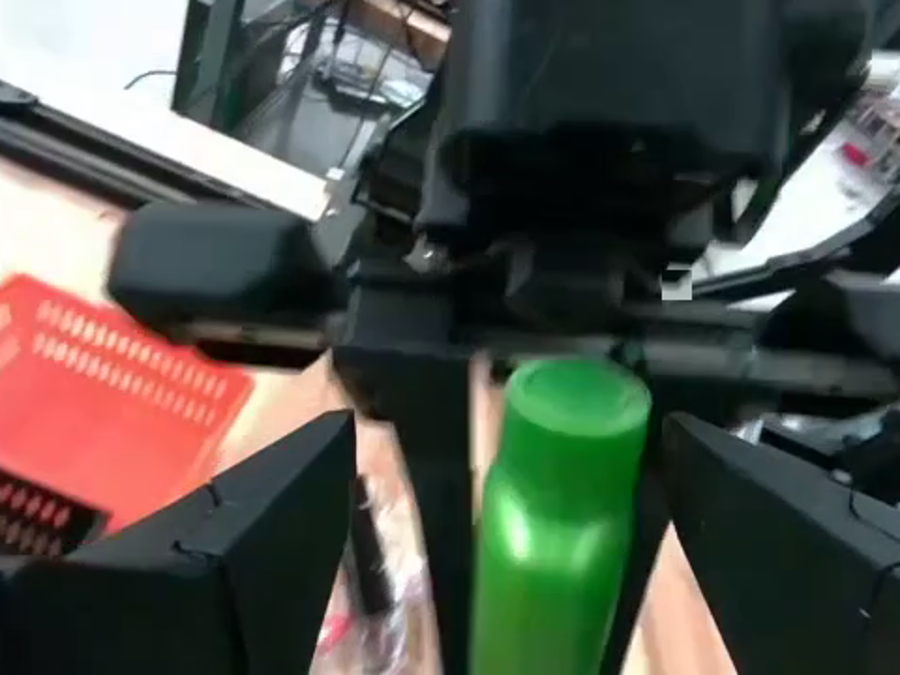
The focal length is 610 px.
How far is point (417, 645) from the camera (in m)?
0.358
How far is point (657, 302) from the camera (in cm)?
14.1
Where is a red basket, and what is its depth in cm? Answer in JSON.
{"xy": [87, 405], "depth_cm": 37.3}
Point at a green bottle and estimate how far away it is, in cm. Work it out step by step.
Pixel: (554, 540)
Opposite edges: (483, 509), (631, 532)
Apparent span = √((631 - 483)² + (532 - 509)²) = 150 px
Real span ≈ 2.6 cm
Depth = focal length · real span / apparent span = 610 · 2.6 / 150 = 10.6 cm
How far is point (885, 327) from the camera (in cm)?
12.0
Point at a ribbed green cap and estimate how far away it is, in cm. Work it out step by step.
Pixel: (578, 402)
Opposite edges: (502, 420), (644, 438)
Apparent span = √((644 - 502)² + (438 - 420)²) = 143 px
Real span ≈ 2.3 cm
Depth = focal length · real span / apparent span = 610 · 2.3 / 143 = 9.8 cm
